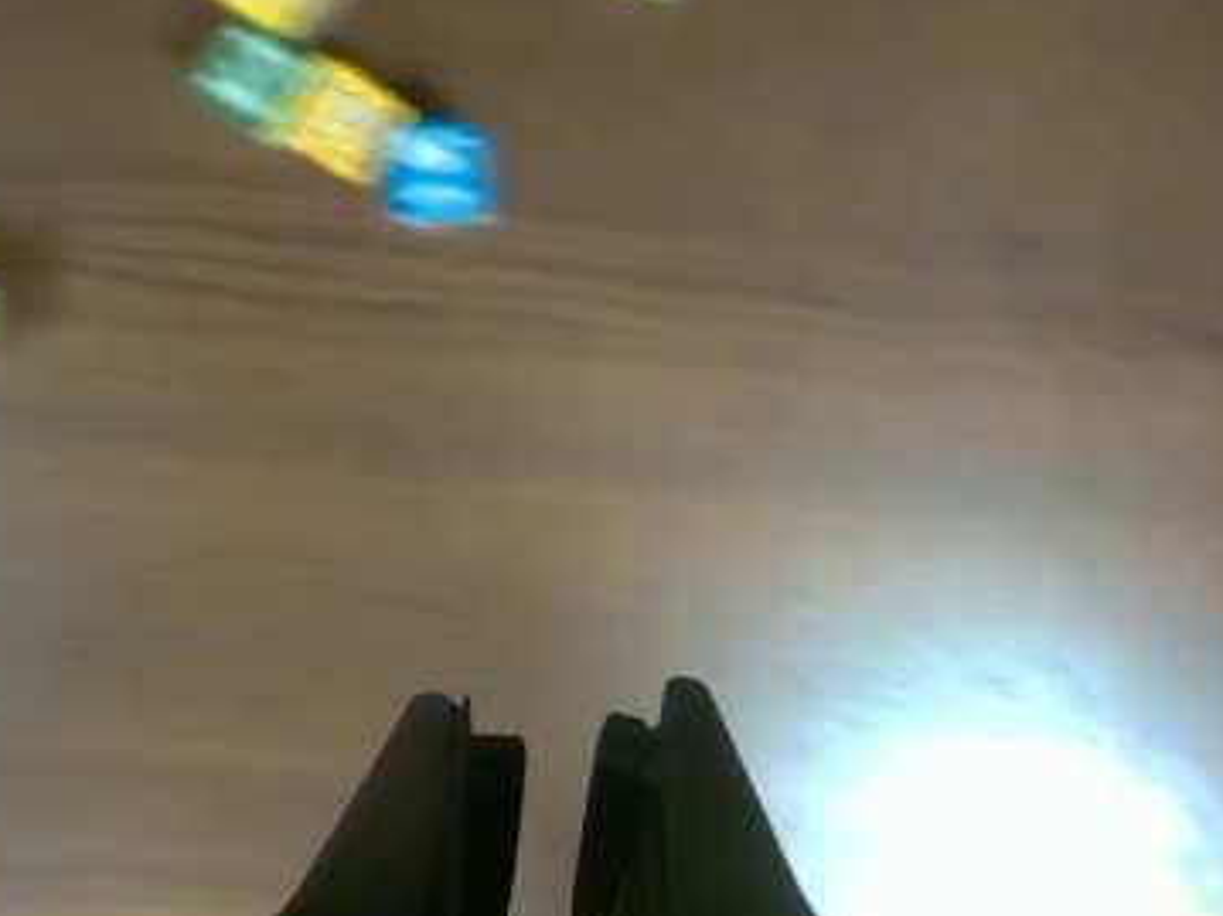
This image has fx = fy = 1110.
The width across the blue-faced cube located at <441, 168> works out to 3.6 centimeters.
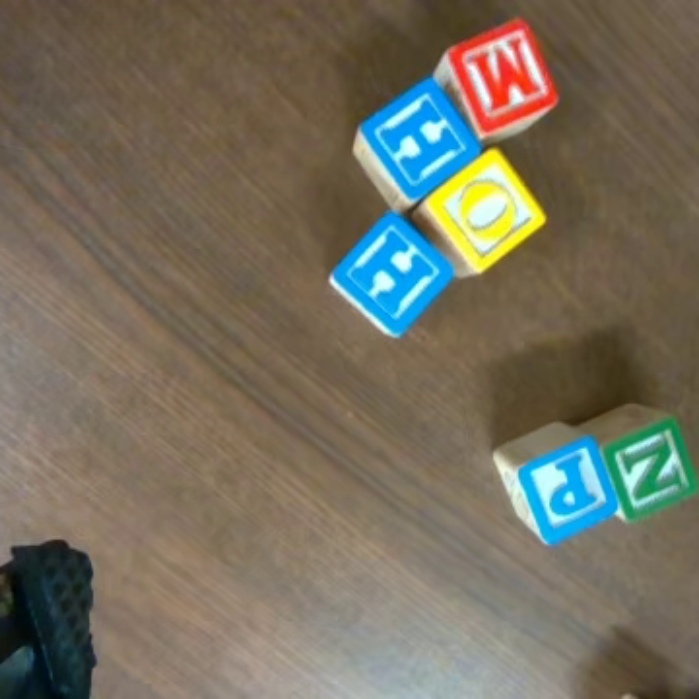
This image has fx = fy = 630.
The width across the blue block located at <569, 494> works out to 2.9 centimeters.
